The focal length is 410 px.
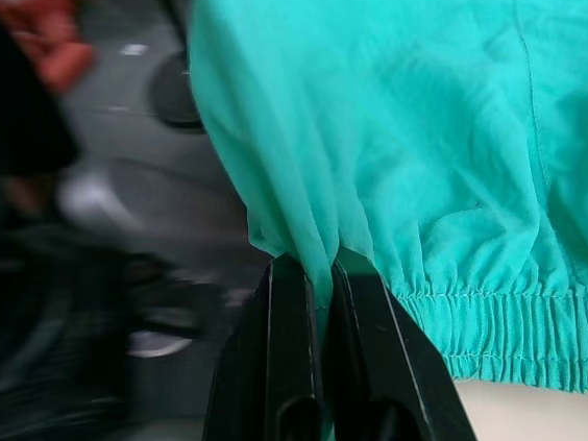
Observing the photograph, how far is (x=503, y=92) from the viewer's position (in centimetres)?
13.1

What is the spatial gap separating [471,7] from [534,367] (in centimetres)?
12.5

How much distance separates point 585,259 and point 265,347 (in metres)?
0.098

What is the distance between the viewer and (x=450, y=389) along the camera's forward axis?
0.203 feet

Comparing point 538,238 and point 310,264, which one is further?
point 538,238

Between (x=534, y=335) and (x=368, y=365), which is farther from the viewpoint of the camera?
(x=534, y=335)

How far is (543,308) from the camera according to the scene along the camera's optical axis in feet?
0.345

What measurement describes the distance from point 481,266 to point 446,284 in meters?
0.010

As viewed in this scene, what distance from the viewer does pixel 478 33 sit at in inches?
5.74

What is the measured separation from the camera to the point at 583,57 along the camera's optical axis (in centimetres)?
14.2

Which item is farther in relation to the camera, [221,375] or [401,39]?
[401,39]

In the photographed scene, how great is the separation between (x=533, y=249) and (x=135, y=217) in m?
0.339

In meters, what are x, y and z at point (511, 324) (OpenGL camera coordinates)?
(0.056, -0.027, -0.105)

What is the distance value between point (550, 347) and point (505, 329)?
0.011 m

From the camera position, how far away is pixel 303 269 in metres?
0.076

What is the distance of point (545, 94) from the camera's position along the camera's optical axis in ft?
0.444

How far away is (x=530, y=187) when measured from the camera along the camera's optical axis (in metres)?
0.116

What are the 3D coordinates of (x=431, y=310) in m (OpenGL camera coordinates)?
(0.037, -0.024, -0.110)

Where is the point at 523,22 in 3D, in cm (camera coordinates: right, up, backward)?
(8.5, 7.3, -14.8)

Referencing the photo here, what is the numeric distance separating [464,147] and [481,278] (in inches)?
1.61

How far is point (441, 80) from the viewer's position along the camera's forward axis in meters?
0.133
